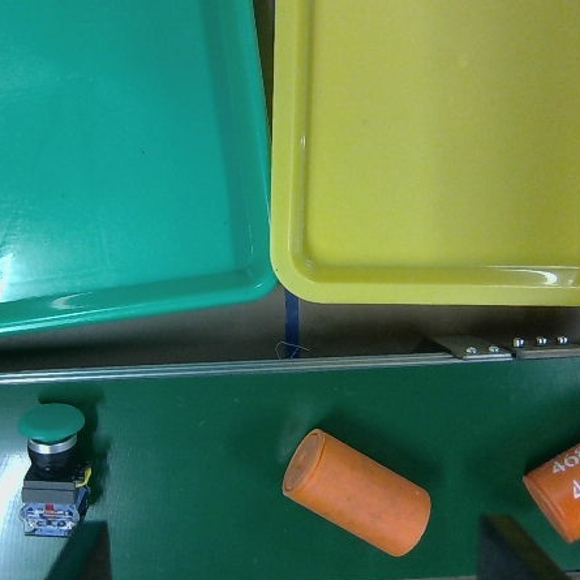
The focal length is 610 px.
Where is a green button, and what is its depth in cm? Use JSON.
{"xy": [50, 422], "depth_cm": 37.2}
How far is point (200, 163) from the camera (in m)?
0.42
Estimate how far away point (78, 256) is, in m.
0.43
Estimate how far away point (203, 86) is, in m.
0.41
